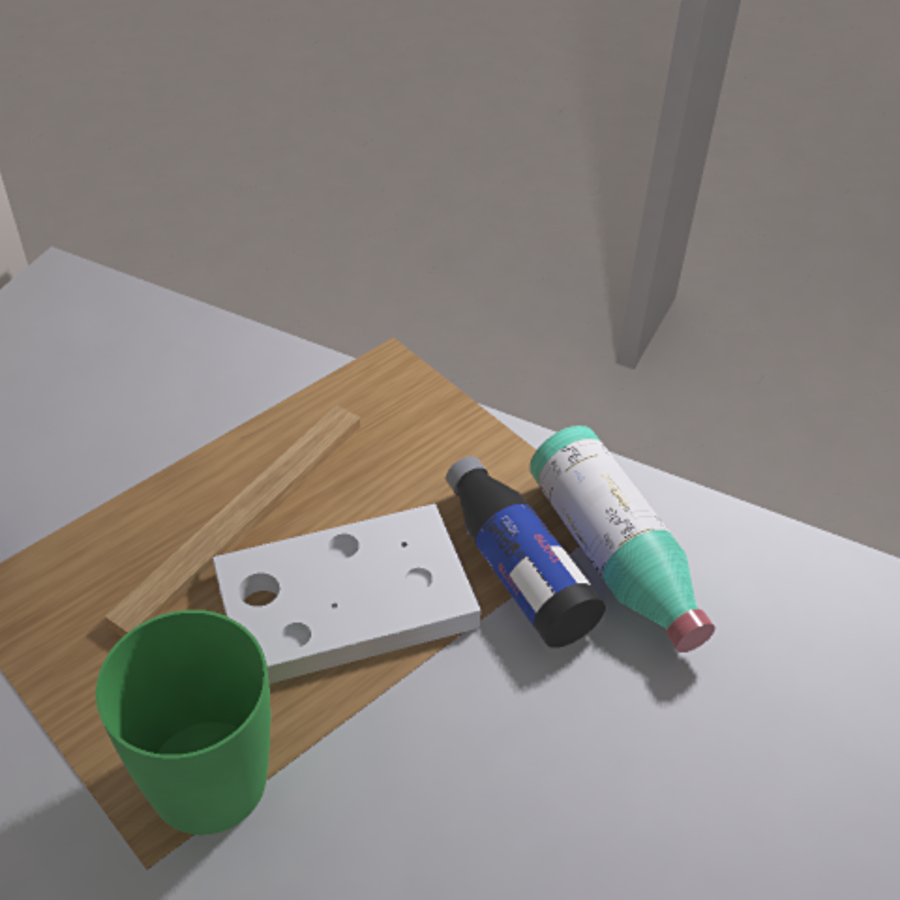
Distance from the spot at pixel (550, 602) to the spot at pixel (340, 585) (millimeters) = 148 mm
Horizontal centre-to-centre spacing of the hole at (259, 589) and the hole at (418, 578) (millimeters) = 113 mm
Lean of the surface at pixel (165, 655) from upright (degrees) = 4 deg
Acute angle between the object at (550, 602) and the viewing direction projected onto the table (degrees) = 31 deg
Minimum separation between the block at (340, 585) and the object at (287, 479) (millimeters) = 6 mm
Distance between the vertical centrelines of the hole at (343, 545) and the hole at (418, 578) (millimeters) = 62 mm
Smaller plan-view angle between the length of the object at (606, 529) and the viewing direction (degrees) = 27 deg
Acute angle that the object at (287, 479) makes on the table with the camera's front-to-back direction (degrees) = 33 deg
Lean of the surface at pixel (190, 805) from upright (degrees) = 6 deg
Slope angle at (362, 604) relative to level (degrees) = 0 deg
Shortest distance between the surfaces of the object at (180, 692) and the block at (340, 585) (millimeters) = 27 mm
